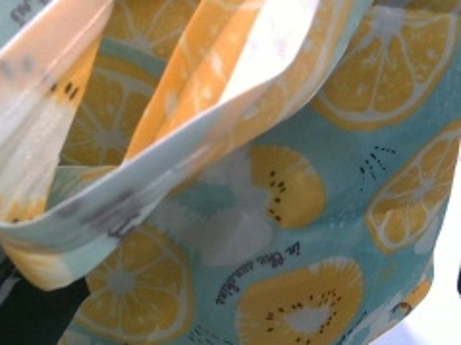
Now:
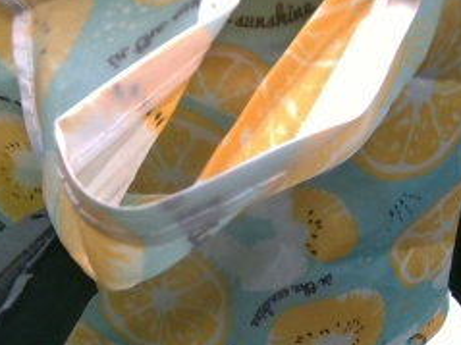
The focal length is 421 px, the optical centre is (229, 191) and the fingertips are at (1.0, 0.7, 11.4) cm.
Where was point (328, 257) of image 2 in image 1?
[295, 223]
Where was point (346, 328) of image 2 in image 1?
[320, 301]
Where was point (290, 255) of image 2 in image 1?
[252, 223]
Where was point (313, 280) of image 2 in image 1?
[279, 250]
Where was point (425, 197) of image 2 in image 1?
[400, 150]
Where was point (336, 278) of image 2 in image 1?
[305, 246]
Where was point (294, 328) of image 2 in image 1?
[263, 304]
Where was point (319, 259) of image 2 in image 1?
[284, 226]
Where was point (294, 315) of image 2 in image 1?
[261, 290]
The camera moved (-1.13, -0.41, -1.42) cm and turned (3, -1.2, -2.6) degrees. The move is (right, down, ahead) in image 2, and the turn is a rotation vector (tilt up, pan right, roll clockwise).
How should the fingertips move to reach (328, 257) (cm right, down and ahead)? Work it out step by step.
Match in image 1: (295, 223)
Lens distortion: small
Without the rotation = (295, 223) rotated by (-3, 1.2, 2.6) degrees = (302, 249)
Parallax in x = 302 − 328 = -26 px
Pixels from centre = 302 − 229 = 73 px
Depth = (focal length × move right − pixels from centre × move ahead) ÷ parallax = (421 × (-1.13) − 73 × (-1.42)) ÷ (-26) = (-475.73 − (-103.66)) ÷ (-26) = -372.07 ÷ (-26) = 14.3 cm
Right of the camera = (x − centre x) × depth ÷ focal length = (328 − 229) × 14.3 ÷ 421 = 3.4 cm
Down from the camera = (y − centre y) × depth ÷ focal length = (257 − 191) × 14.3 ÷ 421 = 2.2 cm
From the fingertips = (right, down, depth) − fingertips = (3.4, 2.2, 14.3) − (1.0, 0.7, 11.4) = (2.4, 1.5, 2.9) cm
Between the fingers? no
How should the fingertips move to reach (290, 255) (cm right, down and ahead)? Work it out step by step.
Match in image 1: (252, 223)
Lens distortion: small
Without the rotation = (252, 223) rotated by (-3, 1.2, 2.6) degrees = (259, 247)
Parallax in x = 259 − 290 = -31 px
Pixels from centre = 259 − 229 = 30 px
Depth = (focal length × move right − pixels from centre × move ahead) ÷ parallax = (421 × (-1.13) − 30 × (-1.42)) ÷ (-31) = (-475.73 − (-42.6)) ÷ (-31) = -433.13 ÷ (-31) = 14.0 cm
Right of the camera = (x − centre x) × depth ÷ focal length = (290 − 229) × 14.0 ÷ 421 = 2.0 cm
Down from the camera = (y − centre y) × depth ÷ focal length = (255 − 191) × 14.0 ÷ 421 = 2.1 cm
From the fingertips = (right, down, depth) − fingertips = (2.0, 2.1, 14.0) − (1.0, 0.7, 11.4) = (1.0, 1.4, 2.6) cm
Between the fingers? no
